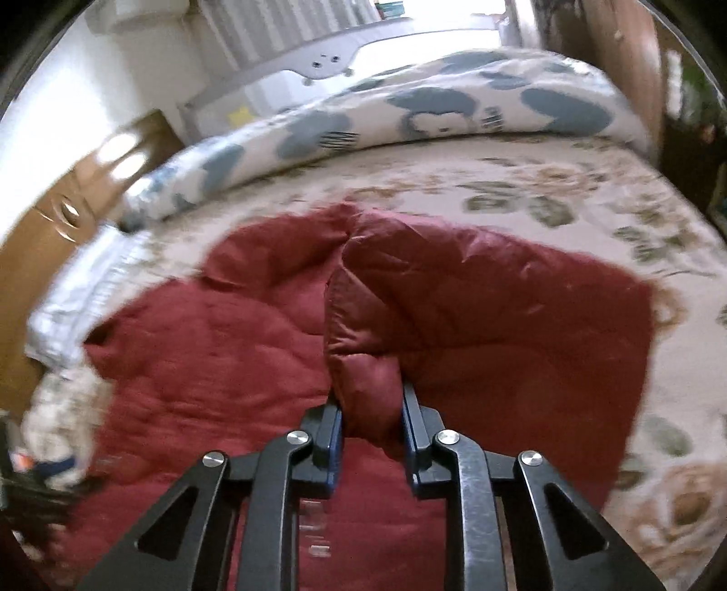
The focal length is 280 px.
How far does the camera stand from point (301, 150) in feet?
1.992

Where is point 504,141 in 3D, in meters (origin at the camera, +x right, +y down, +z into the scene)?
(0.321, -0.405, 0.518)

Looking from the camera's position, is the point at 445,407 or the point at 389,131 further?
the point at 389,131

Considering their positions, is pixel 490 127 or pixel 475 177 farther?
pixel 490 127

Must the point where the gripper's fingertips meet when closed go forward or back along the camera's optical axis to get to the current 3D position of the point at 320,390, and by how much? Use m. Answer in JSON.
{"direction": "forward", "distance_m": 0.079}

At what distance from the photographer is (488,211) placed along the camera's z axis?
360 millimetres

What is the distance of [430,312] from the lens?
116mm

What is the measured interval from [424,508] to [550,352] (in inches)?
4.71

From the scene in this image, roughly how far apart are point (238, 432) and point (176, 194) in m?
0.770

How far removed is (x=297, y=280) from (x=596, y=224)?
1.361 feet

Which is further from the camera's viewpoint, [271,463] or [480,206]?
[480,206]

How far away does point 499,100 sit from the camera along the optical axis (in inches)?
18.48

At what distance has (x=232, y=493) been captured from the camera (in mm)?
62

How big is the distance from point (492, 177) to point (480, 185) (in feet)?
0.140

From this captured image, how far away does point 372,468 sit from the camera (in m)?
0.170

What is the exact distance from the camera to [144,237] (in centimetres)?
55.4

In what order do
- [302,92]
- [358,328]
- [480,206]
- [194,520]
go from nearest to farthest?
[194,520]
[358,328]
[480,206]
[302,92]

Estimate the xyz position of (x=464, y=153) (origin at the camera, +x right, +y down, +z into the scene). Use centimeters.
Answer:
(20.4, -33.9, 50.7)

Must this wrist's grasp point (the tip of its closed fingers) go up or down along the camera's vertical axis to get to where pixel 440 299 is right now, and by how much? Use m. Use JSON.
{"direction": "up", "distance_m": 0.042}

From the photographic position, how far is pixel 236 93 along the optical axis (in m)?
0.982

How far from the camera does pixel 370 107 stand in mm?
542

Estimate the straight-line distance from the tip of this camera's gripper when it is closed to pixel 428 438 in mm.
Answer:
54

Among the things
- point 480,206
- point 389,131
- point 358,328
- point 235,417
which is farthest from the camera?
point 389,131

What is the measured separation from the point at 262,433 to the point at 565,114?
2.766ft

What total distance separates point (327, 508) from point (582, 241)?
396mm

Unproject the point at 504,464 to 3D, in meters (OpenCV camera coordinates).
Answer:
(0.041, 0.046, 0.069)

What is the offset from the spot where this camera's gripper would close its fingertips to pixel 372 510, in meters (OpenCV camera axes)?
(0.001, 0.092, 0.020)
